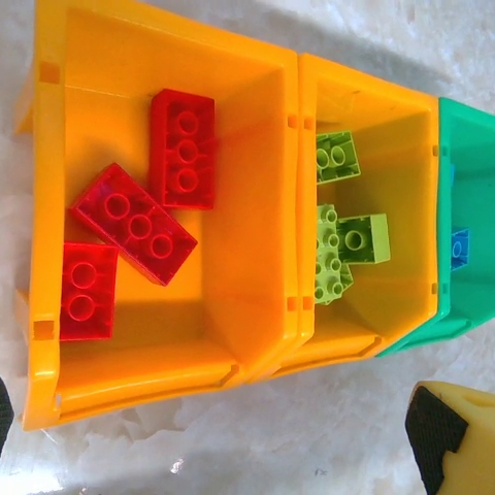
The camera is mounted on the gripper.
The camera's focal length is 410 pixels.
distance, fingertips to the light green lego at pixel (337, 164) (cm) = 22.0
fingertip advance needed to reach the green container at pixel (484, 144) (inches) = 10.2
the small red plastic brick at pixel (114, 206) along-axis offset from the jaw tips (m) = 0.129
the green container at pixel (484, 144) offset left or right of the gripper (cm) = right by 22.2
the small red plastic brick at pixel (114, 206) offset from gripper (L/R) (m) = left by 0.048
